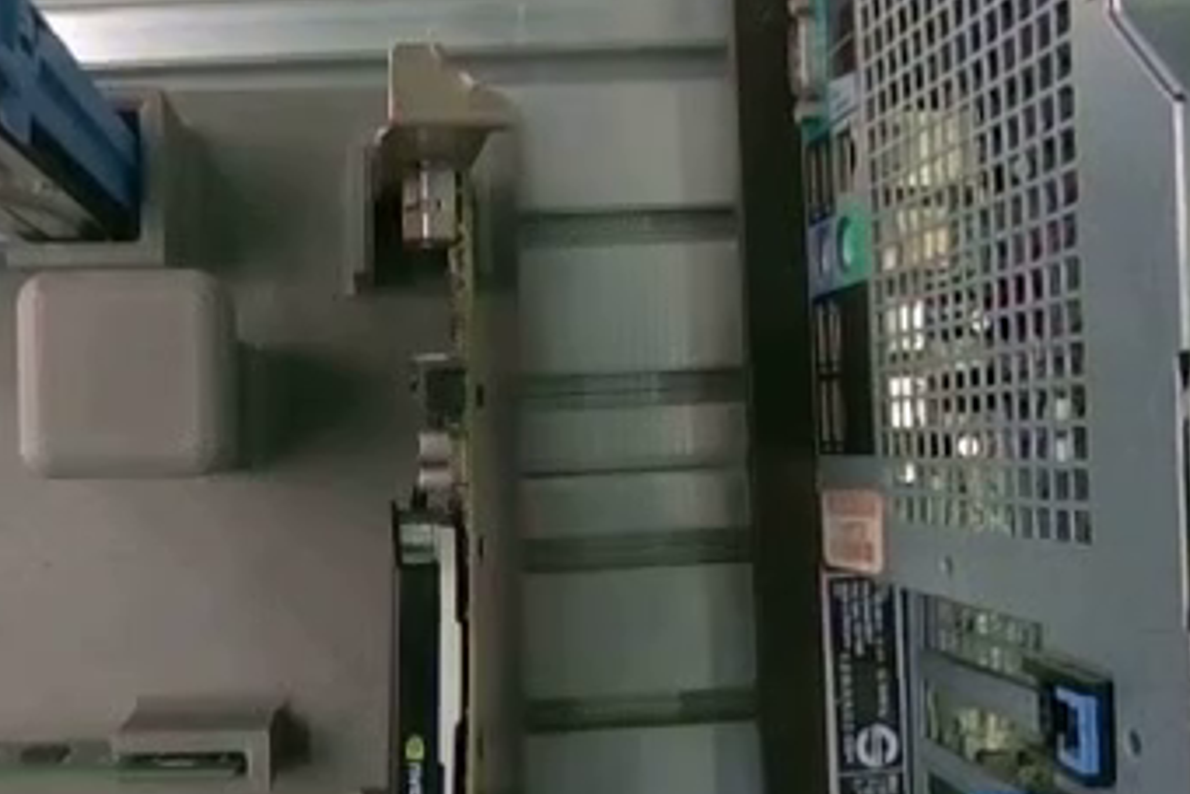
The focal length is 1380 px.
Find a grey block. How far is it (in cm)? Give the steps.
Pixel: (131, 376)
Endpoints: (19, 374), (236, 374)
Apparent size = 236 - 19 = 217 px
True size ≈ 3.0 cm
Distance from the camera = focal length * true size / apparent size = 1380 * 3.0 / 217 = 19.1 cm
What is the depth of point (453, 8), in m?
0.34
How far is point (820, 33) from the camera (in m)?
0.30
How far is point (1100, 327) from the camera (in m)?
0.19
